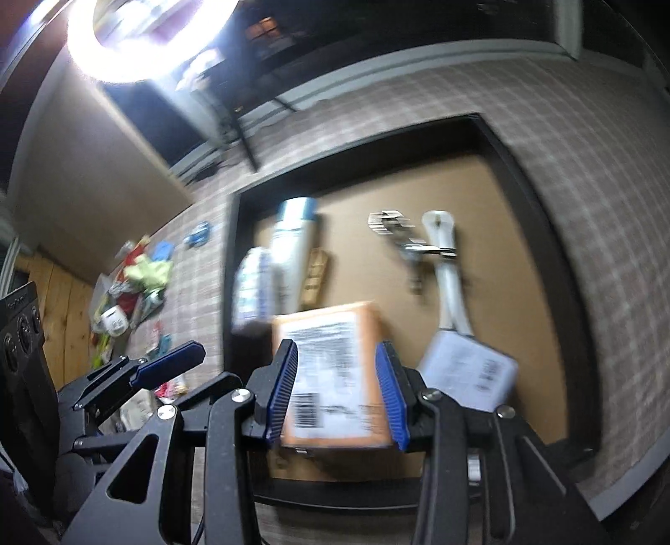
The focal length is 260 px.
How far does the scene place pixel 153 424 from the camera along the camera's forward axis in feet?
0.180

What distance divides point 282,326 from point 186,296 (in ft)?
0.735

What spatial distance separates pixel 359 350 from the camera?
0.181 meters

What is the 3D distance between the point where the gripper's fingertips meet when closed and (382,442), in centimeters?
8.4

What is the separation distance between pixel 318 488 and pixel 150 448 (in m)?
0.204

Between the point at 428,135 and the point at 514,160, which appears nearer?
the point at 514,160

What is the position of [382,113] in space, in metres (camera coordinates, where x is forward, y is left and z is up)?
(0.324, -0.071, 0.247)

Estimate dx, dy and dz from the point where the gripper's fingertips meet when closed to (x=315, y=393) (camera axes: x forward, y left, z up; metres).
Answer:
(0.050, 0.015, -0.048)

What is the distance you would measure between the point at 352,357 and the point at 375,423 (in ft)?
0.168

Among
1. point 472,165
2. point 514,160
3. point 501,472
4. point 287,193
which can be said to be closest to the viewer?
point 501,472

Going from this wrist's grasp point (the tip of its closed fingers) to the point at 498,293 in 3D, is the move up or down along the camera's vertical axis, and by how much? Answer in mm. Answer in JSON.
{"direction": "up", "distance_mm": 24}

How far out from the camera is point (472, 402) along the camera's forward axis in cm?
14.6

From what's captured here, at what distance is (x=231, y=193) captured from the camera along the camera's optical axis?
1.251 ft

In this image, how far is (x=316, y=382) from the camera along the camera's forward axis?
18.2 centimetres

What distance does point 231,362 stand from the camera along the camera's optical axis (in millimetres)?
223

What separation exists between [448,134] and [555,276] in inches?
7.57

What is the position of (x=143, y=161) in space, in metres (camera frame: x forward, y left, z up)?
(0.322, 0.331, 0.204)

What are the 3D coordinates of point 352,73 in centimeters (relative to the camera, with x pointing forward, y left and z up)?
(37.3, -3.4, 38.8)

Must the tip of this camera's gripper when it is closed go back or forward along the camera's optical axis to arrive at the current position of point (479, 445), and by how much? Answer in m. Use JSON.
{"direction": "back", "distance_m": 0.068}

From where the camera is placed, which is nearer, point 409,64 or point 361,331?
point 361,331

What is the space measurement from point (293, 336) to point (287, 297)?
0.161ft

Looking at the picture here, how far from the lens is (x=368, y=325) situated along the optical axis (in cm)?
18.5

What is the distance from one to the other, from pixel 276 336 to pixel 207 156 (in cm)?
46.0

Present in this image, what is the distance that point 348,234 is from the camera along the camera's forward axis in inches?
10.76

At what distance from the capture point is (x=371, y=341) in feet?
0.593

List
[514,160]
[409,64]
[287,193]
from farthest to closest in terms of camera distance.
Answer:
1. [409,64]
2. [287,193]
3. [514,160]

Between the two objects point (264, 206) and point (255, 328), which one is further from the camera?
point (264, 206)
